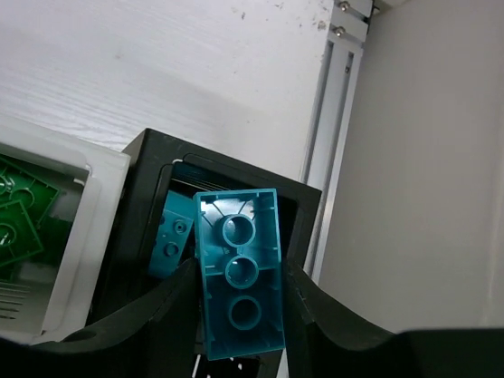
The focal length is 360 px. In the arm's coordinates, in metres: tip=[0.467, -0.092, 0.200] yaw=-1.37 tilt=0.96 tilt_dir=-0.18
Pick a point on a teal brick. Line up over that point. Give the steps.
Teal brick: pixel (239, 273)
Where the gripper would land: (241, 266)
Error right in the picture ≈ -0.004 m
Error up in the picture ≈ -0.001 m
Picture right, in the arm's axes = (cos(yaw), sin(yaw)) = (cos(-1.37), sin(-1.37)) = (0.199, -0.980)
Picture up, in the arm's axes = (-sin(yaw), cos(yaw)) = (0.980, 0.199)
Move = error right · picture right + error up · picture up = -0.004 · (0.199, -0.980) + (-0.001) · (0.980, 0.199) = (-0.002, 0.004) m
New position = tip + move = (0.467, -0.092) + (-0.002, 0.004) = (0.465, -0.088) m
Length of the move = √((-0.002)² + 0.004²) = 0.004 m
Lined up before moving (within 0.02 m)? 0.004 < 0.02, so yes
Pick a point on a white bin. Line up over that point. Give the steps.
White bin: pixel (85, 227)
Where the gripper would land: (241, 266)
Error right in the picture ≈ -0.058 m
Error up in the picture ≈ 0.017 m
Picture right, in the arm's axes = (cos(yaw), sin(yaw)) = (cos(-1.37), sin(-1.37)) = (0.199, -0.980)
Picture up, in the arm's axes = (-sin(yaw), cos(yaw)) = (0.980, 0.199)
Move = error right · picture right + error up · picture up = -0.058 · (0.199, -0.980) + 0.017 · (0.980, 0.199) = (0.005, 0.060) m
New position = tip + move = (0.467, -0.092) + (0.005, 0.060) = (0.472, -0.032) m
Length of the move = √(0.005² + 0.060²) = 0.060 m
Lined up before moving (within 0.02 m)? 0.060 ≥ 0.02, so no
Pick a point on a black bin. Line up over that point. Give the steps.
Black bin: pixel (145, 150)
Where the gripper would land: (241, 266)
Error right in the picture ≈ -0.031 m
Error up in the picture ≈ 0.053 m
Picture right, in the arm's axes = (cos(yaw), sin(yaw)) = (cos(-1.37), sin(-1.37)) = (0.199, -0.980)
Picture up, in the arm's axes = (-sin(yaw), cos(yaw)) = (0.980, 0.199)
Move = error right · picture right + error up · picture up = -0.031 · (0.199, -0.980) + 0.053 · (0.980, 0.199) = (0.046, 0.041) m
New position = tip + move = (0.467, -0.092) + (0.046, 0.041) = (0.513, -0.051) m
Length of the move = √(0.046² + 0.041²) = 0.062 m
Lined up before moving (within 0.02 m)? 0.062 ≥ 0.02, so no
